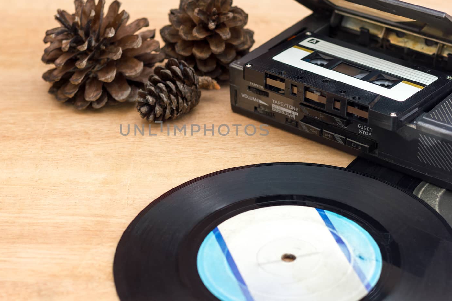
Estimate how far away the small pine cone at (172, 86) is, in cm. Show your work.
Endpoints: (137, 93), (200, 93)
True span ≈ 3.9 cm
Span in pixels = 200 - 137 = 63 px
Focal length ≈ 1300 px
Distance = focal length × true span / span in pixels = 1300 × 3.9 / 63 = 80.5 cm
